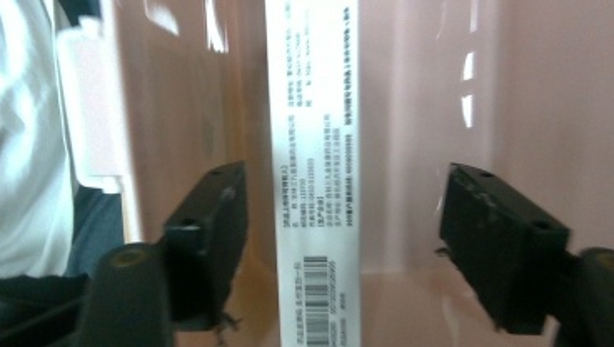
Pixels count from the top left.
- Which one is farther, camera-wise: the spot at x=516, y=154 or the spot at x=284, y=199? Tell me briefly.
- The spot at x=516, y=154, it's more distant.
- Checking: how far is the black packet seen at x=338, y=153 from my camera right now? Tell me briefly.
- This photo doesn't show any black packet.
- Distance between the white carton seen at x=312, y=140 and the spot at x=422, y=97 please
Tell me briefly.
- Somewhere around 0.112 m.
